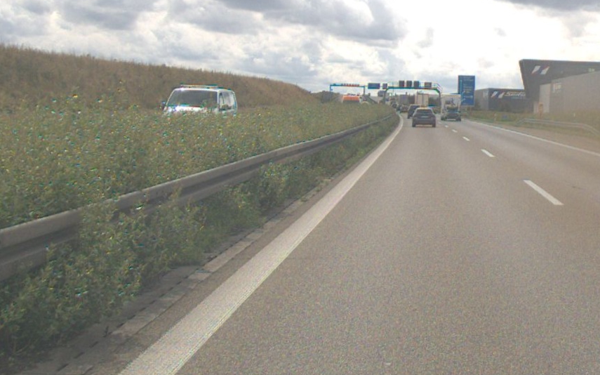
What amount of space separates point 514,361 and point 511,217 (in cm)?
921

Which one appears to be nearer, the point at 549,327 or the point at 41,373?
the point at 41,373

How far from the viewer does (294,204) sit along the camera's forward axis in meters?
18.8

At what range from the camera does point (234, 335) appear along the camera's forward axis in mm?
7936

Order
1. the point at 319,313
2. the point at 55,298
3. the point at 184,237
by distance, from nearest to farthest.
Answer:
the point at 55,298 < the point at 319,313 < the point at 184,237

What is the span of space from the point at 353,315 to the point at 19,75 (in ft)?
224

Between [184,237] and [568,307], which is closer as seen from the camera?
[568,307]

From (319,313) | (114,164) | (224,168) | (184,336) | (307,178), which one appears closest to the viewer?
(184,336)

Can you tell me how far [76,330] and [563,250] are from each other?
6441 mm

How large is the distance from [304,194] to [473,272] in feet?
29.1

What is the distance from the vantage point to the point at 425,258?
38.9 ft

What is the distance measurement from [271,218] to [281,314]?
762cm

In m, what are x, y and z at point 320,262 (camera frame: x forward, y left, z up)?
(11.45, -0.21, -0.72)

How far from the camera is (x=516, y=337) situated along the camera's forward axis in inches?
304

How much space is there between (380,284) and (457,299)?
3.37 ft

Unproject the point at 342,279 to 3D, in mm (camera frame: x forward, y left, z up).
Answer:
(10360, -393, -789)

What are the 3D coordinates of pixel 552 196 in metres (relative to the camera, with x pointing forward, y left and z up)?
(19.65, -4.43, -0.18)

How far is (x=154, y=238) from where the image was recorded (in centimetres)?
967

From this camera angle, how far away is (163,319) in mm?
8673

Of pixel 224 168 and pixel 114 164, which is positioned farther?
pixel 224 168

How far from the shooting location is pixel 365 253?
473 inches

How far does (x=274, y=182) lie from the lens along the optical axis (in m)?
16.6

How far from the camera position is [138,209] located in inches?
395
